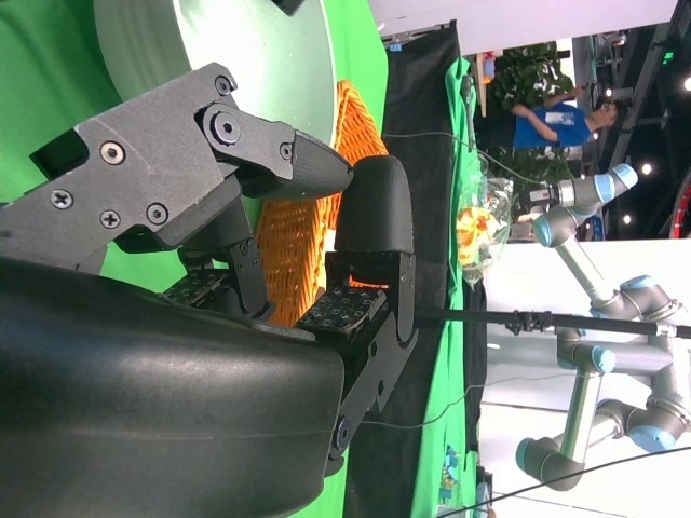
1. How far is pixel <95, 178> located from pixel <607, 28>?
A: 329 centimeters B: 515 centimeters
A
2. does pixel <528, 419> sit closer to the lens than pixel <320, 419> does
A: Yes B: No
B
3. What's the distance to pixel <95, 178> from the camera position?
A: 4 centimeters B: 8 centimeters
B
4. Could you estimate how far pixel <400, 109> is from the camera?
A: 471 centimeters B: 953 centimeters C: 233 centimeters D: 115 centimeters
D
